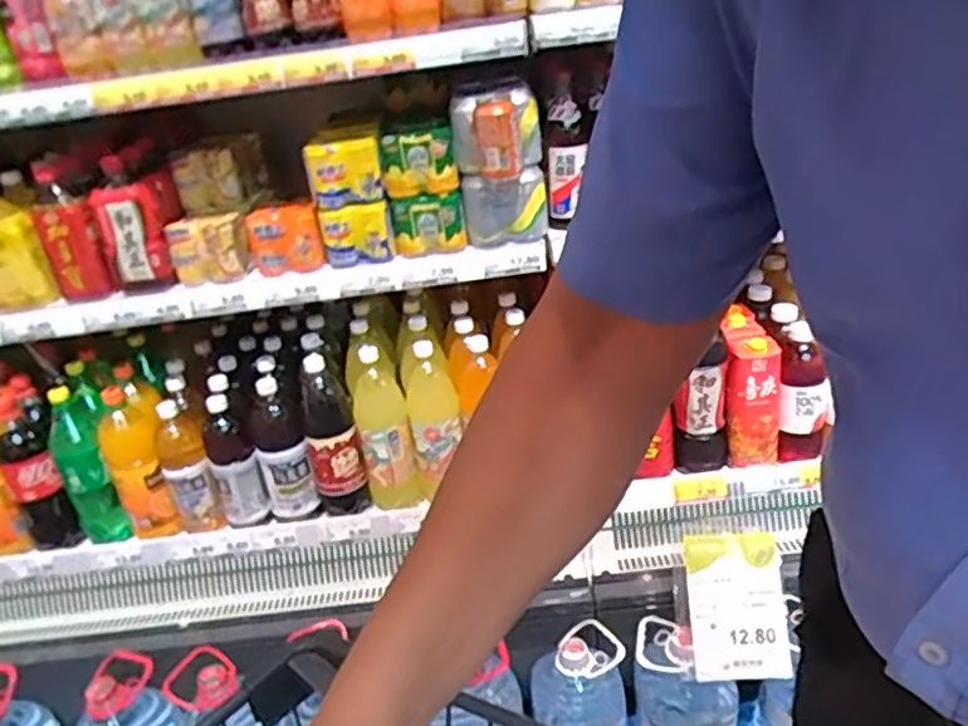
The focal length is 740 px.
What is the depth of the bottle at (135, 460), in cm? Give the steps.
Opposite edges: (115, 383), (153, 537)
True span: about 27.1 cm
Span in pixels = sqrt((153 - 115)^2 + (537 - 383)^2) = 159 px
Depth = focal length * true span / span in pixels = 740 * 27.1 / 159 = 126.1 cm
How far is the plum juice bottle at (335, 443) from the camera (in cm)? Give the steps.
Opposite edges: (310, 352), (349, 514)
True span: about 27.8 cm
Span in pixels = sqrt((349 - 310)^2 + (514 - 352)^2) = 167 px
Depth = focal length * true span / span in pixels = 740 * 27.8 / 167 = 123.2 cm
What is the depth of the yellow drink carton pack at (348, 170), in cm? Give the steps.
Opposite edges: (340, 125), (340, 207)
True span: about 13.2 cm
Span in pixels = 207 - 125 = 82 px
Depth = focal length * true span / span in pixels = 740 * 13.2 / 82 = 119.1 cm
